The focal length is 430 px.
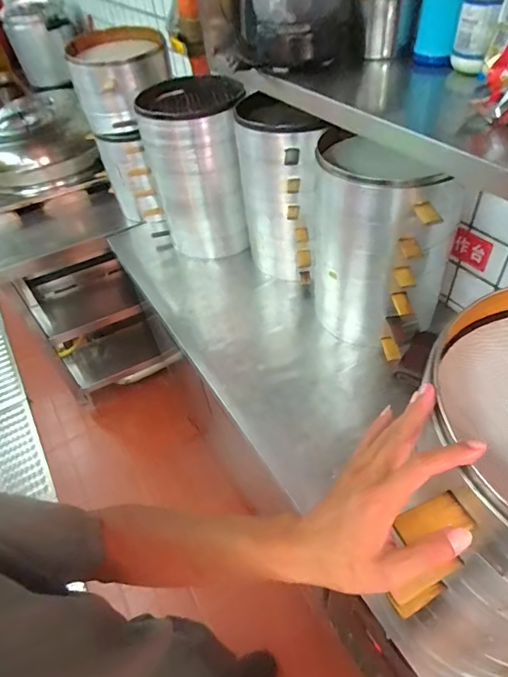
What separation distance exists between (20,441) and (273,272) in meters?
1.44

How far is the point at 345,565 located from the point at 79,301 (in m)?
1.83

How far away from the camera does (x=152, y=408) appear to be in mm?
1953

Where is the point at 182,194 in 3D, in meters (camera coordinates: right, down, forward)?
(-0.196, -0.395, 1.191)

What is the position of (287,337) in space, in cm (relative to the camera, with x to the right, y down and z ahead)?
(8.5, -0.3, 108.3)

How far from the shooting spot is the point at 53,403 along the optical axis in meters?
1.96

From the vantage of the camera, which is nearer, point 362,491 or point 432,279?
point 362,491

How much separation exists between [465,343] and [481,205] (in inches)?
23.02

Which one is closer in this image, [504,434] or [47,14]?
[504,434]

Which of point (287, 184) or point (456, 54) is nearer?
point (456, 54)

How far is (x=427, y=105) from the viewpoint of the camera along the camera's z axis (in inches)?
31.81

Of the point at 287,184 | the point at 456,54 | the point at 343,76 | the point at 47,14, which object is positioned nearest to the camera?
the point at 456,54

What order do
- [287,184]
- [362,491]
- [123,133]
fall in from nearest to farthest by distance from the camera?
[362,491] → [287,184] → [123,133]

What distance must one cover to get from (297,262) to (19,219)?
104.0 centimetres

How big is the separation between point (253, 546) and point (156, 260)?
1.15m

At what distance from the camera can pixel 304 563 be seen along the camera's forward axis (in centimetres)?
31.9

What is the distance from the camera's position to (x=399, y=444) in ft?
1.07

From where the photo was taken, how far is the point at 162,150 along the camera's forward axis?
1102 mm

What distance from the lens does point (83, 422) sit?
6.294 feet

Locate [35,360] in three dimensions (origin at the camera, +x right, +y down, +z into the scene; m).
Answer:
(-1.074, 0.110, 2.124)

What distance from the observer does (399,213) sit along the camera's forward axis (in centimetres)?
76.4

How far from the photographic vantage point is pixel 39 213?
1.59 metres

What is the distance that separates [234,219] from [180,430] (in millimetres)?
1057
